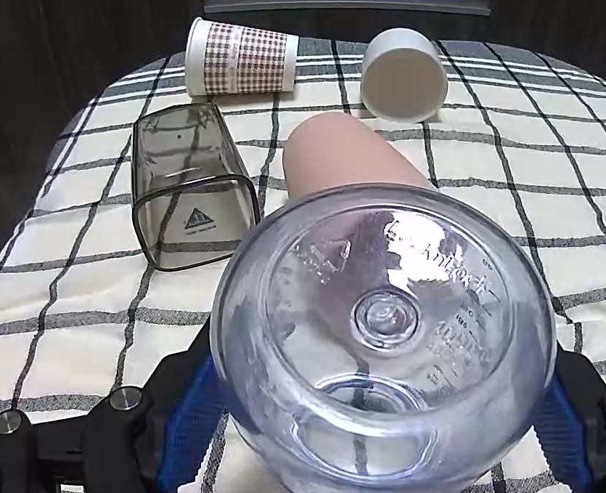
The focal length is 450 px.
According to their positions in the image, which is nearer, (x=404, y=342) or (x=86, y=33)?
(x=404, y=342)

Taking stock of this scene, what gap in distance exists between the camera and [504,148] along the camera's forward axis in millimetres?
318

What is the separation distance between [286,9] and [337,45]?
1.387 ft

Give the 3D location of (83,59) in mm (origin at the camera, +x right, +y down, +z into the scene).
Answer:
(-523, -403, 872)

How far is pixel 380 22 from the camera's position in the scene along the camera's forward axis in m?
0.807

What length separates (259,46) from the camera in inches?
13.61

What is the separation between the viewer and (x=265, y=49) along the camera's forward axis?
346 millimetres

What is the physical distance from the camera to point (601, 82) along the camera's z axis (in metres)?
0.402

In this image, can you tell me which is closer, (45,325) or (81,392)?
(81,392)

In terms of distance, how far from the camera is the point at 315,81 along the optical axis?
39.9 centimetres

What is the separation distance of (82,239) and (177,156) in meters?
0.097

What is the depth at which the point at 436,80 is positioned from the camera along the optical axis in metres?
0.313

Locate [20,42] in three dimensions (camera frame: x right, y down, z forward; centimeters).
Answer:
(-61.0, -39.1, 72.2)

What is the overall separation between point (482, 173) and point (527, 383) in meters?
0.246

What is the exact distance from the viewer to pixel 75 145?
34.7 cm

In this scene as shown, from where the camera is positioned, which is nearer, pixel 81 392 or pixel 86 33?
pixel 81 392

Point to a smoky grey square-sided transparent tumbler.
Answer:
[186,189]

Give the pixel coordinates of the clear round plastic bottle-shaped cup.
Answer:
[383, 348]

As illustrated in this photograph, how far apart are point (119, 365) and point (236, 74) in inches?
9.94
